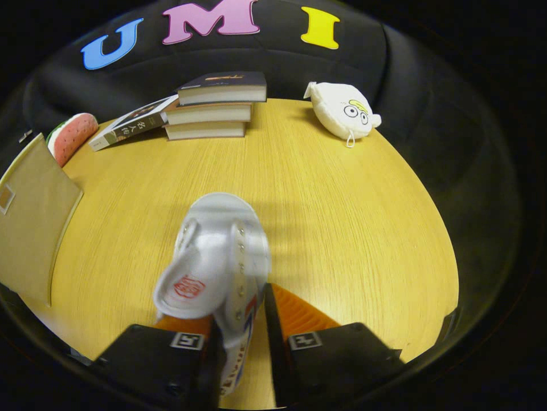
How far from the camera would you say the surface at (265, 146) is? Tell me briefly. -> The surface at (265, 146) lies at roughly 33.1 centimeters from the camera.
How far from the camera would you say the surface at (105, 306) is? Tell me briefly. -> The surface at (105, 306) lies at roughly 12.3 centimeters from the camera.
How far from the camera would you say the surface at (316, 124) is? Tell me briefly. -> The surface at (316, 124) lies at roughly 41.9 centimeters from the camera.
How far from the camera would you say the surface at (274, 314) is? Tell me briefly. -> The surface at (274, 314) lies at roughly 9.7 centimeters from the camera.
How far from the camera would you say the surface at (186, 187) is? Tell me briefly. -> The surface at (186, 187) lies at roughly 25.3 centimeters from the camera.
